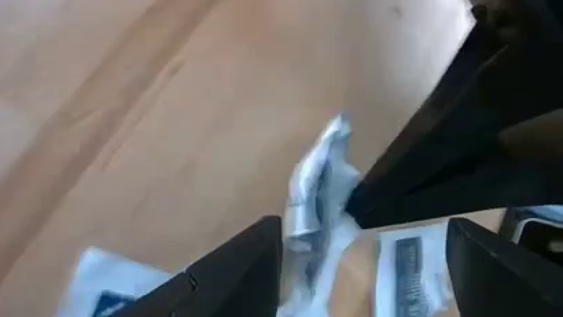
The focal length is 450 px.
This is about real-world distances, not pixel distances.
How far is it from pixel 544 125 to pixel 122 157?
0.101m

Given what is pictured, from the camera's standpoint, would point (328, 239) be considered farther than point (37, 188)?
Yes

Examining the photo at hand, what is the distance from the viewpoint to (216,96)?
0.107 m

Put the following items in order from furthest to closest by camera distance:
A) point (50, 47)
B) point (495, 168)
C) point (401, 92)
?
point (401, 92) → point (495, 168) → point (50, 47)

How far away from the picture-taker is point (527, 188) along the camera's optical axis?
11.4 centimetres

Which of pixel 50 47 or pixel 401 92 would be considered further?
pixel 401 92

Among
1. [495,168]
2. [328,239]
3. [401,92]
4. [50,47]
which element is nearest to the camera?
[50,47]

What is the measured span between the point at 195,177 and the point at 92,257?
0.027m

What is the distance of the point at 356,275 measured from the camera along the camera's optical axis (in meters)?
0.160

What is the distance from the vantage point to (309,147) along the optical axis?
132mm

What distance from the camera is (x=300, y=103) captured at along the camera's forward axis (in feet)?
0.416

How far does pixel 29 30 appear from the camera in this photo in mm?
79

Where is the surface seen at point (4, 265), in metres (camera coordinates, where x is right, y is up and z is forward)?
(-0.047, -0.018, 0.081)

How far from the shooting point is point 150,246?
0.327ft

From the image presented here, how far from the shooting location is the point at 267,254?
0.290ft

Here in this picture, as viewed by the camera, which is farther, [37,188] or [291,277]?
[291,277]

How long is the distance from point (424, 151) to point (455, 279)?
41 mm

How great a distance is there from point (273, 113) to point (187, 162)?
1.13 inches

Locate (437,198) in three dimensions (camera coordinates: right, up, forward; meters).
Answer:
(0.046, -0.012, 0.127)

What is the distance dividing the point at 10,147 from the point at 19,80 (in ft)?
0.037

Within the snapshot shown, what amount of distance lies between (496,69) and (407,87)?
64 millimetres

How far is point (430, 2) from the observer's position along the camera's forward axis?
17.2cm

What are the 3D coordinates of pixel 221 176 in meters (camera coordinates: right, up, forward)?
(-0.014, -0.004, 0.111)
